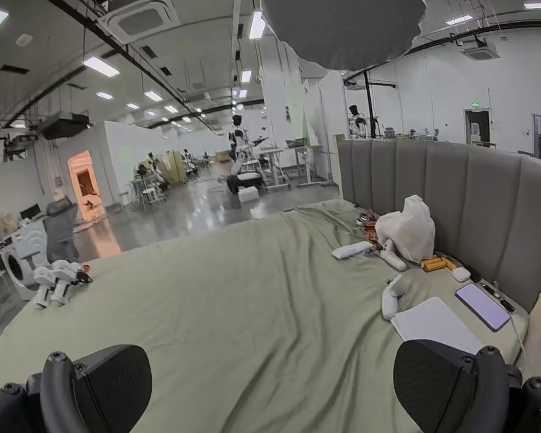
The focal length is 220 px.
How far is the surface at x=196, y=149 to the surface at x=218, y=159, in m? Leave out the unit.
0.86
Along the viewing direction, how far away is the surface at x=259, y=173, in m? Leave out the unit.
4.29
distance from camera to the surface at x=183, y=164, in m? Leave out the unit.
6.51
So how far is the surface at x=323, y=237 from the surface at x=281, y=111, in m? Leave out the unit.
5.58
